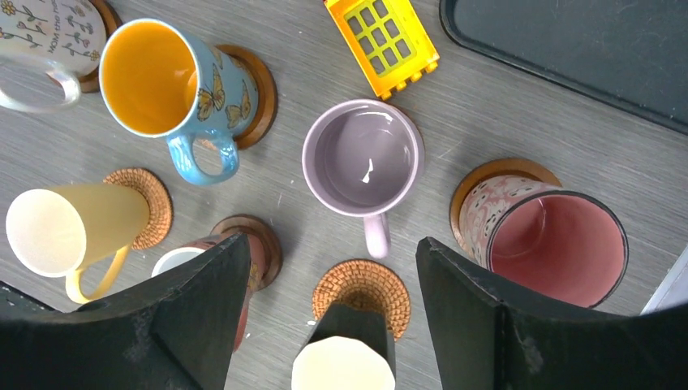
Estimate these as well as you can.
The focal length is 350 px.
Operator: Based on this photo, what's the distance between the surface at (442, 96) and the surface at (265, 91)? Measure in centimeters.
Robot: 17.7
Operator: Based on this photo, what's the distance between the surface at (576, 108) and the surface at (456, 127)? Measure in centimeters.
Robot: 10.9
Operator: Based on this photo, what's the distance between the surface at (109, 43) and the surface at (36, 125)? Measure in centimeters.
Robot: 25.8
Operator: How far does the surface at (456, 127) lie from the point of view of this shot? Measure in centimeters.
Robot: 34.4
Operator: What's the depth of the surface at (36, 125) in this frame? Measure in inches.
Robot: 16.6
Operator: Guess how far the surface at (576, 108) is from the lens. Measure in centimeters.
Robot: 32.4
